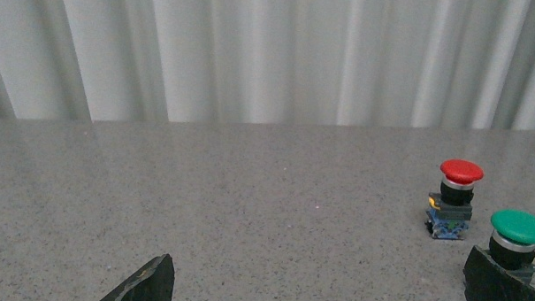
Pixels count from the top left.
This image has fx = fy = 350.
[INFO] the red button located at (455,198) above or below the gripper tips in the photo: above
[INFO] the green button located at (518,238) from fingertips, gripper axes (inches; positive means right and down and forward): [6.4, 3.4, 4.8]
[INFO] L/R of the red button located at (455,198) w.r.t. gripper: right
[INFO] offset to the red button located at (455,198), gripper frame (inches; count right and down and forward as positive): [6.4, 4.3, 8.4]
